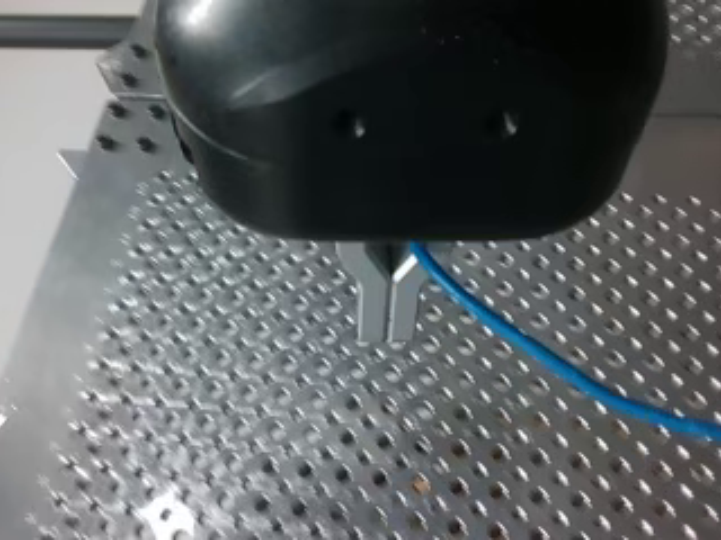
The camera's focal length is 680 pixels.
Estimate the distance from the camera to the surface at column 697, row 37. Answer in millimetres. Number only.
Answer:
493
Estimate the distance from the camera to the surface at column 679, row 183. Answer in millimetres. Number only.
Answer:
434
Estimate the distance from the camera to the surface at column 64, row 257. Answer in millimetres. Number only.
Answer:
437
Estimate the distance from the camera to the surface at column 697, row 487. Answer in millimetres. Number only.
Answer:
344
